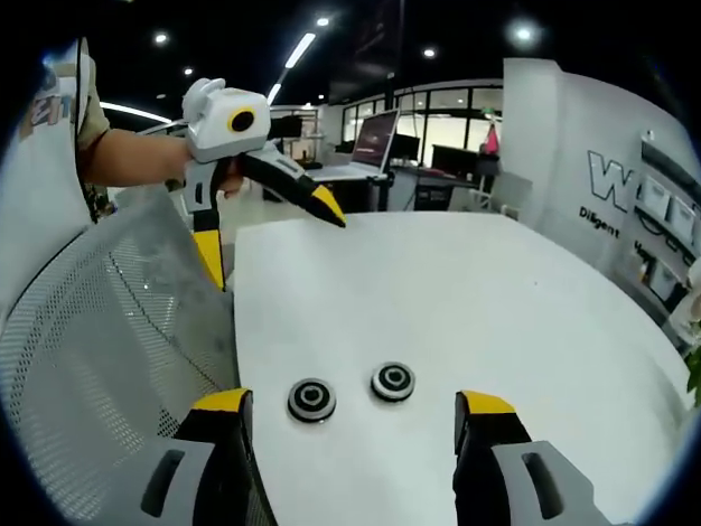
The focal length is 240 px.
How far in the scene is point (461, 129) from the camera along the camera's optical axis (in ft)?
9.378

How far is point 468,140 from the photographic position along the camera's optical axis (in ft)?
9.237

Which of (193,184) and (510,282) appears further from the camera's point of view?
(510,282)

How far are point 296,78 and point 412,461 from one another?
466.5cm

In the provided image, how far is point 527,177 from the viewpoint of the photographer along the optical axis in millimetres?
1730

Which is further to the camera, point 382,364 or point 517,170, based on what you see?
point 517,170

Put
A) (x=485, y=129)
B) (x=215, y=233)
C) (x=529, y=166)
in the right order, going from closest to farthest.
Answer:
(x=215, y=233) → (x=529, y=166) → (x=485, y=129)

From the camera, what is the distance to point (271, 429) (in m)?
0.161

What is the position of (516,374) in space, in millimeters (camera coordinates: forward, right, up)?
(218, 209, -136)

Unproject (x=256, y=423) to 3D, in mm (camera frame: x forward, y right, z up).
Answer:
(164, -84, -141)

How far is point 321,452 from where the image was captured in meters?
0.148

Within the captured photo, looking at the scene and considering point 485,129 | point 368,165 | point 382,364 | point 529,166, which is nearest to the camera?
point 382,364

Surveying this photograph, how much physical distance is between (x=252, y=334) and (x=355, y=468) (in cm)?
19.2

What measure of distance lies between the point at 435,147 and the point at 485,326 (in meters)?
3.556

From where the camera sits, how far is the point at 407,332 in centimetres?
28.4

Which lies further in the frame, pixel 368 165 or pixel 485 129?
pixel 485 129

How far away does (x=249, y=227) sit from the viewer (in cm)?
56.8

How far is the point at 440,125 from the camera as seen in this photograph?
10.449 feet

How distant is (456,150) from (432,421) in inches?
133.92

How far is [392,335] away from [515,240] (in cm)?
68.9

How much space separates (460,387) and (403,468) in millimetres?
111

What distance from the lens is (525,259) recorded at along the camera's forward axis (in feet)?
1.798

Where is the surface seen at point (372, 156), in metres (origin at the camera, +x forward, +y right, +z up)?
(0.777, 0.076, 0.379)
